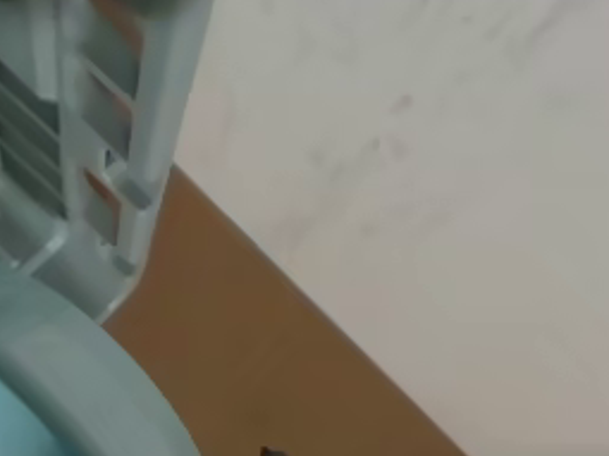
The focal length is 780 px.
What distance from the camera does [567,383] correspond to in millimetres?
441

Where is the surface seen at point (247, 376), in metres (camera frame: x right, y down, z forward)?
(-0.044, 0.110, 0.578)

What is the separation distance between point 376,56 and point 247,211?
250mm

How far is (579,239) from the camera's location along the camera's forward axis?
1.155 feet

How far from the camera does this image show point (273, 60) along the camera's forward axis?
1.375 feet

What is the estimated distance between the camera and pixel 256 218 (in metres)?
0.579

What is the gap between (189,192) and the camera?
609 mm

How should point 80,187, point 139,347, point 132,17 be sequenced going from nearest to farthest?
point 132,17 < point 80,187 < point 139,347

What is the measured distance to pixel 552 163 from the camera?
0.331m

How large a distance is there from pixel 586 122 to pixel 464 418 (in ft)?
1.032

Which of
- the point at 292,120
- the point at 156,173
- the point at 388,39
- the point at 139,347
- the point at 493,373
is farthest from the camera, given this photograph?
the point at 139,347

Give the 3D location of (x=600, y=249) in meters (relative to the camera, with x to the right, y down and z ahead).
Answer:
(0.126, 0.009, 0.349)

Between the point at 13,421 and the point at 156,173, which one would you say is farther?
the point at 156,173

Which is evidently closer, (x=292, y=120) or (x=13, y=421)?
(x=13, y=421)

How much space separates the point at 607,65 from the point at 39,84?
0.192 metres

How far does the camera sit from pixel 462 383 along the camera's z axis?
52.9 cm

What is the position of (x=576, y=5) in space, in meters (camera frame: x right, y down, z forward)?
(0.090, -0.075, 0.269)

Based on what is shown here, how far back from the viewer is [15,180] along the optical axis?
0.355m

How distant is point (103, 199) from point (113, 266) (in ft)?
0.226

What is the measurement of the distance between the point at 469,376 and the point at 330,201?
0.145 m

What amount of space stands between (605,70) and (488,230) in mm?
128

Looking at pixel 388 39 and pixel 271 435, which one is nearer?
pixel 388 39

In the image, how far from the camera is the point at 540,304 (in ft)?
1.328
